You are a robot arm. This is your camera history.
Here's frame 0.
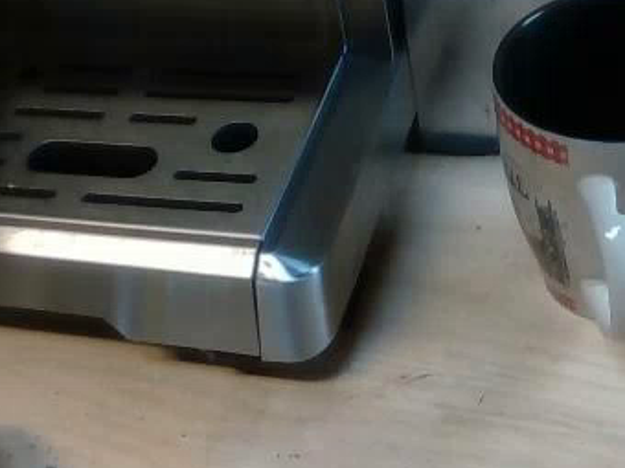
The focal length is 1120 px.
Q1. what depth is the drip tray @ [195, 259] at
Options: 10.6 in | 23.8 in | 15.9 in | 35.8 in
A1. 15.9 in

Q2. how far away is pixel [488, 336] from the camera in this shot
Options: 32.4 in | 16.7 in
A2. 16.7 in

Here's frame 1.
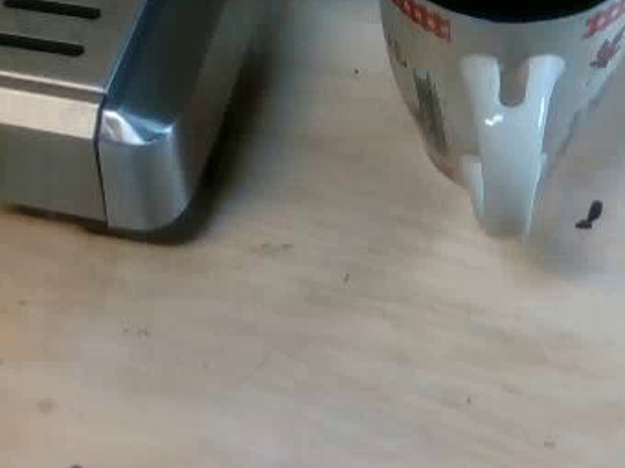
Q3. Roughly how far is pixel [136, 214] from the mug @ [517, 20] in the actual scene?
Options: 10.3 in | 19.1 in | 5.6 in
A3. 5.6 in

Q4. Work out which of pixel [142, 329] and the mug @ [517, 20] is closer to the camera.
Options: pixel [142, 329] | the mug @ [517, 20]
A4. the mug @ [517, 20]

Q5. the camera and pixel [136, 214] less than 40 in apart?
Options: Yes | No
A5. Yes

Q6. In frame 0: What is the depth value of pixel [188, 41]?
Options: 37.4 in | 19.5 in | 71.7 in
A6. 19.5 in

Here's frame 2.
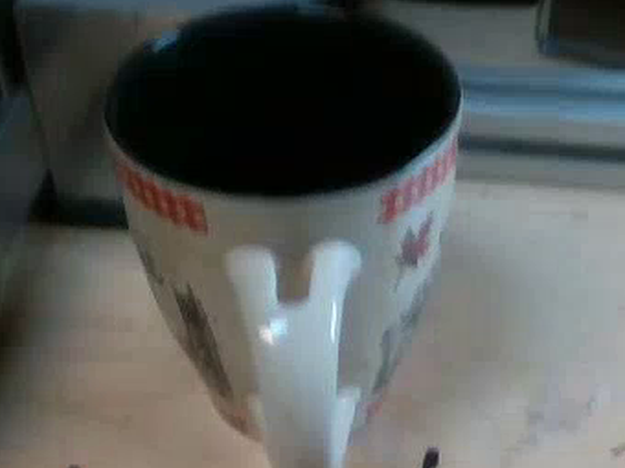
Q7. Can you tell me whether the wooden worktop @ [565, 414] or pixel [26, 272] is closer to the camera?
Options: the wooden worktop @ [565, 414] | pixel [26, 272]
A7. the wooden worktop @ [565, 414]

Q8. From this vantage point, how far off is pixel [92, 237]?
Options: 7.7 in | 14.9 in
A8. 14.9 in

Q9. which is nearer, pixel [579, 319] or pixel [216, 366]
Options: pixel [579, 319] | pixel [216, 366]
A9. pixel [216, 366]

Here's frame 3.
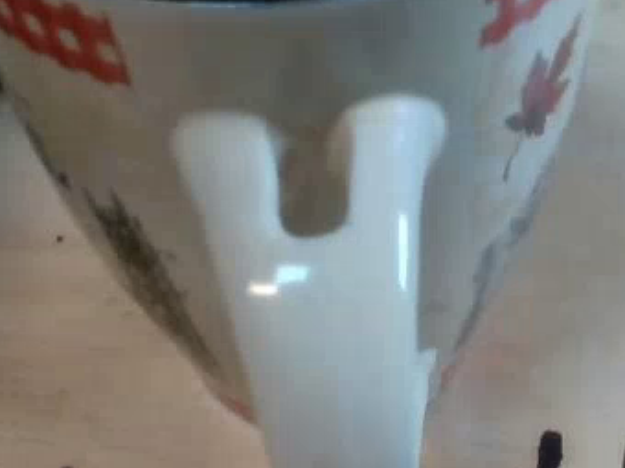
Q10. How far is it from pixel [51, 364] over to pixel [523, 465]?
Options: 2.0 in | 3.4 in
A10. 3.4 in

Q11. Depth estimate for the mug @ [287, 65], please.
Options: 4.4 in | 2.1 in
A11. 4.4 in

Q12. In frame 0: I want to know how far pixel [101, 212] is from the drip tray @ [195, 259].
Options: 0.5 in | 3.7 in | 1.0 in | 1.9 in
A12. 1.9 in

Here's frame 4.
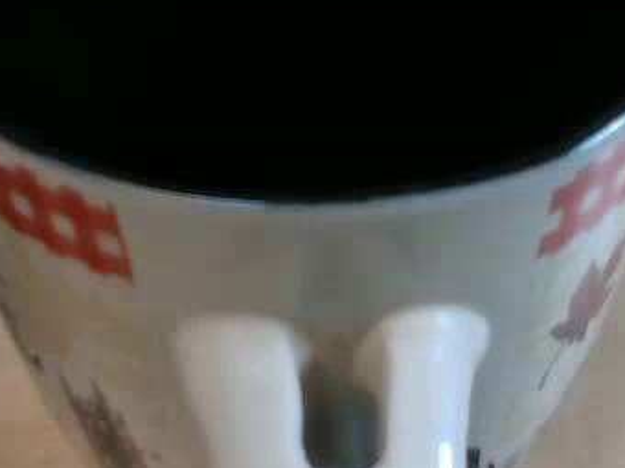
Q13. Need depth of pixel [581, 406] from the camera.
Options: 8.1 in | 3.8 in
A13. 8.1 in

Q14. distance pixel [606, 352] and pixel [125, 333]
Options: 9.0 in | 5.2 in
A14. 5.2 in

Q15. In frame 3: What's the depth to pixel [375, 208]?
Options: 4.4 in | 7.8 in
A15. 4.4 in

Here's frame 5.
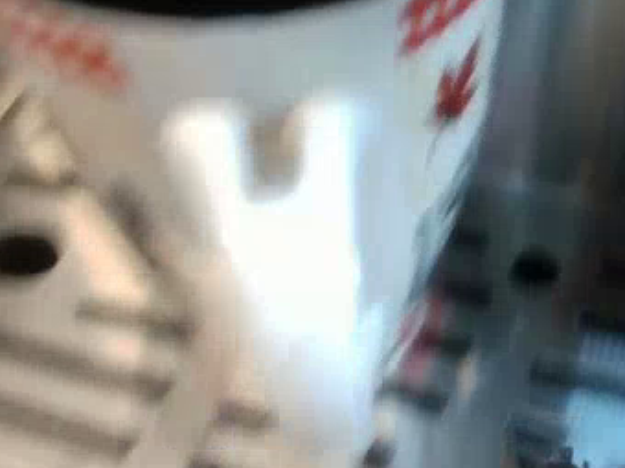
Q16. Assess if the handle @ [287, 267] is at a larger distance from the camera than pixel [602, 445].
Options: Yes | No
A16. No

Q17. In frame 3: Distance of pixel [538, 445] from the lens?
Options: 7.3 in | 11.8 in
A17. 7.3 in

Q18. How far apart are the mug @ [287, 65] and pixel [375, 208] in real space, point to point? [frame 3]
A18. 0.6 in

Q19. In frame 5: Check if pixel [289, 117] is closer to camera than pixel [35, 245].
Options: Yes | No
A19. Yes

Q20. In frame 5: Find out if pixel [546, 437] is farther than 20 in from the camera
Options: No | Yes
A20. No

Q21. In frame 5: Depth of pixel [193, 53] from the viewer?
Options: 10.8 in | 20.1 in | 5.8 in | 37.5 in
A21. 5.8 in

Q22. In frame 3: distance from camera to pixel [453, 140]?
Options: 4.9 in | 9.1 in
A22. 4.9 in

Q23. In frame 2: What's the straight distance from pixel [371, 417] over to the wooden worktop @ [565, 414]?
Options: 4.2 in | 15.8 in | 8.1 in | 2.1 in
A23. 2.1 in

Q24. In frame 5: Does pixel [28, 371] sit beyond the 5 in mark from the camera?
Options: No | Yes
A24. Yes

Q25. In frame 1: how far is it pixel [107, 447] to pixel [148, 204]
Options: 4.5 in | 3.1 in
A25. 3.1 in

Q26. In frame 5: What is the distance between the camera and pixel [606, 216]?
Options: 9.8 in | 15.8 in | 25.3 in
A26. 9.8 in

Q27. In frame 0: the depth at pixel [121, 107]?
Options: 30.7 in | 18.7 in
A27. 18.7 in

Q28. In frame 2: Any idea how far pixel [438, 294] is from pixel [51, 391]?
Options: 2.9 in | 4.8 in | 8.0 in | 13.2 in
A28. 4.8 in

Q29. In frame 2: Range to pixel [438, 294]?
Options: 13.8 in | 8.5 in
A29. 13.8 in

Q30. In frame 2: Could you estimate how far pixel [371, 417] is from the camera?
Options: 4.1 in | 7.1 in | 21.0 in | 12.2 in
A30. 12.2 in

